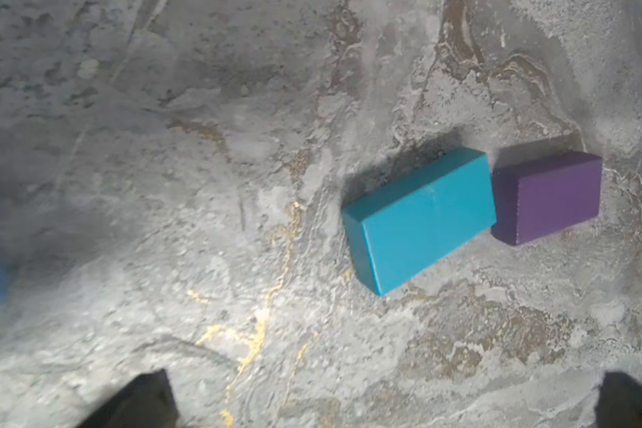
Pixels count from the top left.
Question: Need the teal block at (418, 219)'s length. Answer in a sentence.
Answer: It's about 6.1 cm long.

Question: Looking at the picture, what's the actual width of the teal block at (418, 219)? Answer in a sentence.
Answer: It's about 3.2 cm across.

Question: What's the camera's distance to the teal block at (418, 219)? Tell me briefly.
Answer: About 16.0 cm from the camera.

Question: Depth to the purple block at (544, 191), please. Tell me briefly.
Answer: 19.6 cm.

